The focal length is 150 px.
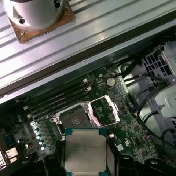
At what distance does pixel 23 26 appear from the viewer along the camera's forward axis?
341mm

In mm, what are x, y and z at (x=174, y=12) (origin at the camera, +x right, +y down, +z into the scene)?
(118, -104, 207)

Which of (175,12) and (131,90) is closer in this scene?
(175,12)

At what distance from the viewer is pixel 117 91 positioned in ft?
1.136

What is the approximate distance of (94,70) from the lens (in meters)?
0.348

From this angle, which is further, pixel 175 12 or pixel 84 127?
pixel 84 127

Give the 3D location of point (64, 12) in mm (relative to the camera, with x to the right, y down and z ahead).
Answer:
(-59, -191, 364)

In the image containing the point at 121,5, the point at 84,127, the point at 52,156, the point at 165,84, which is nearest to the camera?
the point at 52,156

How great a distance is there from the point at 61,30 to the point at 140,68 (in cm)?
22.3

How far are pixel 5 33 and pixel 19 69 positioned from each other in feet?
0.339

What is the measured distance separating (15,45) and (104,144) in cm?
33.8

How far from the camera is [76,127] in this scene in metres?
0.329

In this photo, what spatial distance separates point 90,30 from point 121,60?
0.110 meters

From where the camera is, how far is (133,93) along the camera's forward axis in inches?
14.26

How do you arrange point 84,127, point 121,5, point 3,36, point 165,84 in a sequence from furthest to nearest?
point 121,5, point 3,36, point 84,127, point 165,84

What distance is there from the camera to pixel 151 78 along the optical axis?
0.357m

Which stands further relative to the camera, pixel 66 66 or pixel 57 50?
pixel 57 50

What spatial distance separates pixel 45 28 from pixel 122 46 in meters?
0.238

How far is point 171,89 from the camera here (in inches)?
10.61

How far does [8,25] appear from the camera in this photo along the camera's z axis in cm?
36.4

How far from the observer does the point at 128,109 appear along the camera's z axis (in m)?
0.344

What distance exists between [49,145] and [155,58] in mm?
297

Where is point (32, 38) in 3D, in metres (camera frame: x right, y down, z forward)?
(-0.142, -0.127, 0.364)
